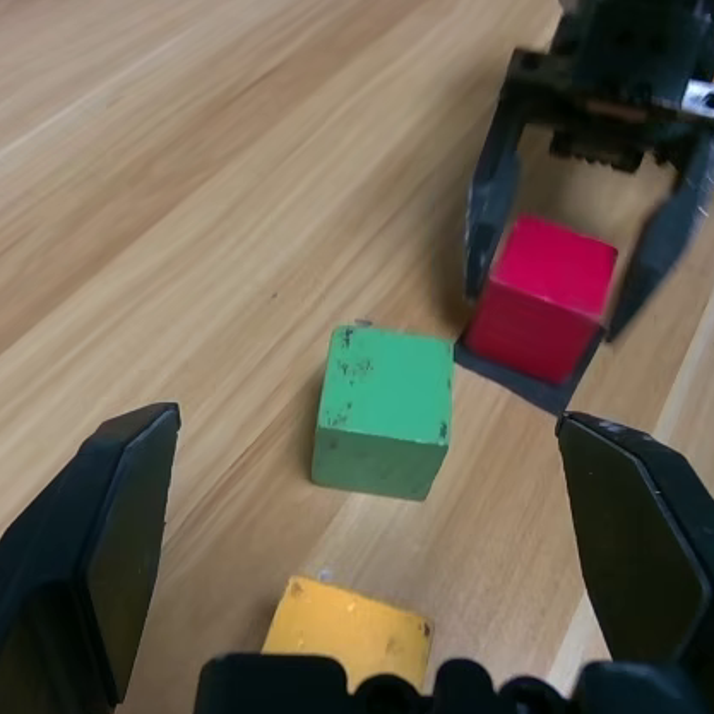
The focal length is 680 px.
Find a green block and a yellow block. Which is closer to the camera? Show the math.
Green block: at (384, 413), depth ≈ 19.8 cm
Yellow block: at (377, 637), depth ≈ 16.2 cm
Comparison: 16.2 < 19.8
Answer: yellow block
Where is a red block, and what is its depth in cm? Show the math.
Location: (543, 295)
Opposite edges: (518, 371), (571, 232)
Span in the image = sqrt((571 - 518)^2 + (371 - 232)^2) = 149 px
True span ≈ 5.3 cm
Distance from the camera = focal length * true span / span in the image = 680 * 5.3 / 149 = 24.2 cm
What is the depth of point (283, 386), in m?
0.249
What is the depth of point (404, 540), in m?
0.217
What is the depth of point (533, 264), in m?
0.235
